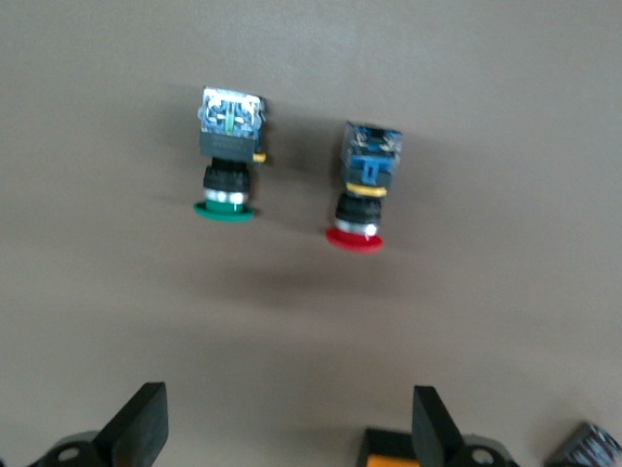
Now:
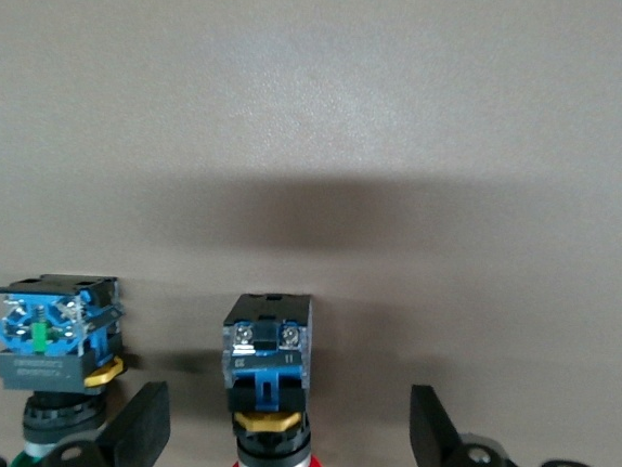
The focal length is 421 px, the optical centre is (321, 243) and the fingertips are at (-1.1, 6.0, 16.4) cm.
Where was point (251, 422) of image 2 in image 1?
[359, 187]
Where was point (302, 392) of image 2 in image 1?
[390, 178]
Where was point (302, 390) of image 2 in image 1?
[391, 177]
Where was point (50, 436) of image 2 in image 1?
[225, 187]
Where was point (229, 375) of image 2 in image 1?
[350, 159]
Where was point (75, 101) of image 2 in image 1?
out of view
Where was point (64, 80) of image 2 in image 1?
out of view
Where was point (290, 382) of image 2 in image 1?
[384, 171]
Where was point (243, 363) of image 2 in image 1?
[360, 151]
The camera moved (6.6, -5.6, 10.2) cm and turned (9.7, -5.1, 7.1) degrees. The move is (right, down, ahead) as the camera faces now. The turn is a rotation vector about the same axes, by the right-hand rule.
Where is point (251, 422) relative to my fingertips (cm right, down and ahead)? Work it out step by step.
Same point in image 1: (359, 187)
Lens distortion: small
Without the rotation = (359, 187) rotated by (-9.7, 5.1, -7.1) degrees = (394, 252)
Disparity in y = 252 - 422 = -170 px
Pixels from centre = 252 - 243 = 9 px
Depth = (focal length * move down - pixels from centre * move ahead) / disparity = (421 * (-5.6) - 9 * 10.2) / (-170) = (-2357.6 - 91.8) / (-170) = -2449.4 / (-170) = 14.4 cm
Right of the camera = (x - centre x) * depth / focal length = (251 - 321) * 14.4 / 421 = -2.4 cm
Down from the camera = (y - centre y) * depth / focal length = (422 - 243) * 14.4 / 421 = 6.1 cm
Offset = (right, down, depth) - fingertips = (-2.4, 6.1, 14.4) - (-1.1, 6.0, 16.4) = (-1.3, 0.1, -2.0) cm
Would closing now pinch that exact spot? yes
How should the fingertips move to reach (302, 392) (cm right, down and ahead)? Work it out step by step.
Same point in image 1: (390, 178)
Lens distortion: small
Without the rotation = (390, 178) rotated by (-9.7, 5.1, -7.1) degrees = (424, 239)
Disparity in y = 239 - 392 = -153 px
Pixels from centre = 239 - 243 = -4 px
Depth = (focal length * move down - pixels from centre * move ahead) / disparity = (421 * (-5.6) - (-4) * 10.2) / (-153) = (-2357.6 - (-40.8)) / (-153) = -2316.8 / (-153) = 15.1 cm
Right of the camera = (x - centre x) * depth / focal length = (302 - 321) * 15.1 / 421 = -0.7 cm
Down from the camera = (y - centre y) * depth / focal length = (392 - 243) * 15.1 / 421 = 5.3 cm
Offset = (right, down, depth) - fingertips = (-0.7, 5.3, 15.1) - (-1.1, 6.0, 16.4) = (0.4, -0.7, -1.3) cm
Would closing now pinch that exact spot? yes
